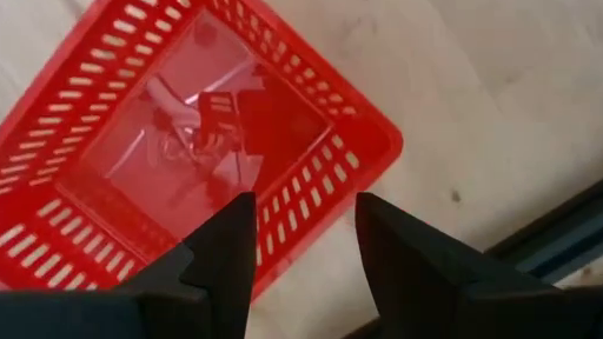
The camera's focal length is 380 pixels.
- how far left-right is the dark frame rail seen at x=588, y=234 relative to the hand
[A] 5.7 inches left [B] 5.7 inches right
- B
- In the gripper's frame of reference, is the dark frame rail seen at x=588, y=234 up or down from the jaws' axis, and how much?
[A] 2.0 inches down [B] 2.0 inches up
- A
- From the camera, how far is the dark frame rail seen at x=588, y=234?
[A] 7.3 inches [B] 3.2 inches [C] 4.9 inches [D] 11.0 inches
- A
